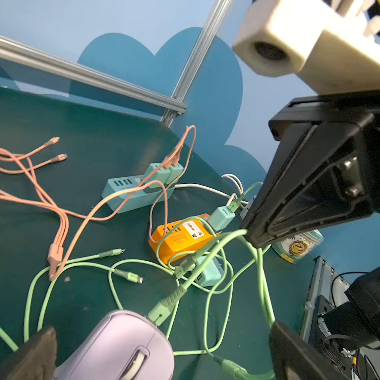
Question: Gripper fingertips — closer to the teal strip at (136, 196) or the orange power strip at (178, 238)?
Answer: the orange power strip

